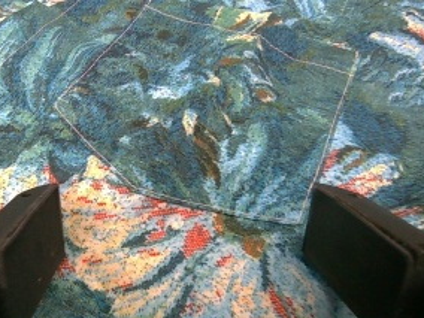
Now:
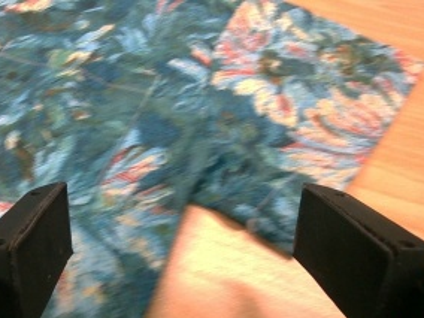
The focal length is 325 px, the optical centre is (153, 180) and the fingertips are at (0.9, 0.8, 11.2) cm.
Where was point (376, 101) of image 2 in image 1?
out of view
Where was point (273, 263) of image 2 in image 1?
out of view
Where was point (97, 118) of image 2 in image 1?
[285, 103]
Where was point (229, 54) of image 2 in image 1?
out of view
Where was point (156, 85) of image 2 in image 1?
[357, 66]
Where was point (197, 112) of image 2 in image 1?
out of view
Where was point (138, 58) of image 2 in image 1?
[320, 27]
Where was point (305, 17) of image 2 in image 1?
out of view
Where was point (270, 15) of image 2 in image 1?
out of view
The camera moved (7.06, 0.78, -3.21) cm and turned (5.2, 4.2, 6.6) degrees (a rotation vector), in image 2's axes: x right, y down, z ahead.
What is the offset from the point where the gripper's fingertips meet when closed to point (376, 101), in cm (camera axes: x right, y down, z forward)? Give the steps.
Match in image 1: out of view, so can't triangulate
Estimated depth ≈ 17.6 cm
Right of the camera = (x - centre x) × depth / focal length = (376 - 153) × 17.6 / 325 = 12.1 cm
Down from the camera = (y - centre y) × depth / focal length = (101 - 180) × 17.6 / 325 = -4.3 cm
From the fingertips = (right, down, depth) - fingertips = (12.1, -4.3, 17.6) - (0.9, 0.8, 11.2) = (11.2, -5.1, 6.4) cm
Would closing now pinch that exact spot? no
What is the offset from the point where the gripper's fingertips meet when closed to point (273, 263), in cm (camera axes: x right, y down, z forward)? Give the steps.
Match in image 1: out of view, so can't triangulate
Estimated depth ≈ 12.7 cm
Right of the camera = (x - centre x) × depth / focal length = (273 - 153) × 12.7 / 325 = 4.7 cm
Down from the camera = (y - centre y) × depth / focal length = (263 - 180) × 12.7 / 325 = 3.2 cm
From the fingertips = (right, down, depth) - fingertips = (4.7, 3.2, 12.7) - (0.9, 0.8, 11.2) = (3.8, 2.4, 1.5) cm
Would closing now pinch that exact spot? no
